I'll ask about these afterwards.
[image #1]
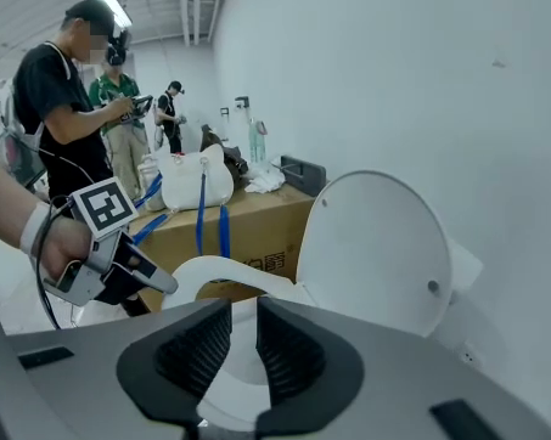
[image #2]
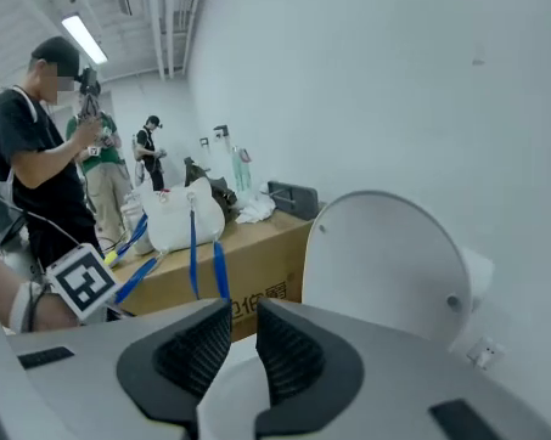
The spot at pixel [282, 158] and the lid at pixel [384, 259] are 0.745 m apart.
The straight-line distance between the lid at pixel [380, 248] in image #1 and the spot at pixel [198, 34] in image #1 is 4.028 m.
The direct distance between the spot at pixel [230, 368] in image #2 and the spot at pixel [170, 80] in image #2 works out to 4.269 m.
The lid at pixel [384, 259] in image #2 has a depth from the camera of 0.309 m.
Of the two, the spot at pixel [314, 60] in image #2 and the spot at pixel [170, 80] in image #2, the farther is the spot at pixel [170, 80] in image #2.
